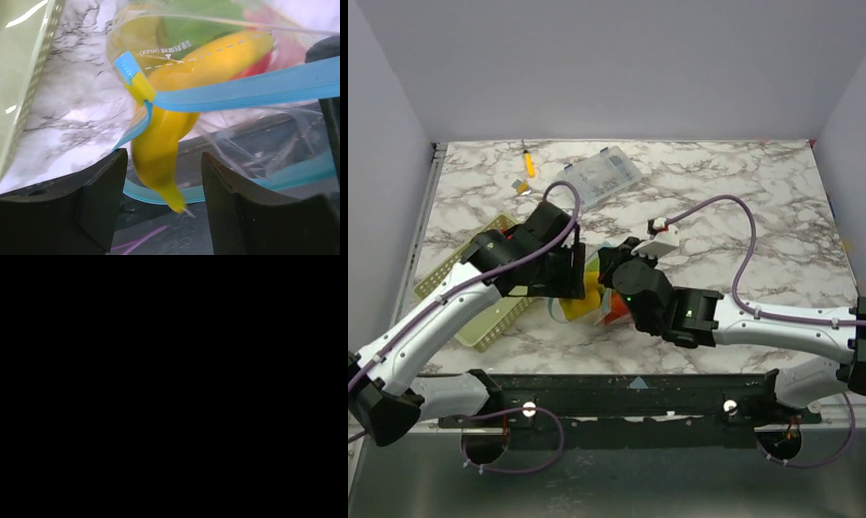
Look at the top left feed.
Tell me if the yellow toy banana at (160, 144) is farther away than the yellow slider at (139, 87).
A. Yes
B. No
A
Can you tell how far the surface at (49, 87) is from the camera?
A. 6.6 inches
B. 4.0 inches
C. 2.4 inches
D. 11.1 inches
D
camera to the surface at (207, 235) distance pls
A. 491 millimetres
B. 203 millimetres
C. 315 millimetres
A
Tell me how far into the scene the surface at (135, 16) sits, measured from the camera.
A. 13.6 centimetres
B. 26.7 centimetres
B
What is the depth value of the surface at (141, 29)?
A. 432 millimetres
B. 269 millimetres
B
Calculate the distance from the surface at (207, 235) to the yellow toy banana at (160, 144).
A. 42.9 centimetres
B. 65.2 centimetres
A
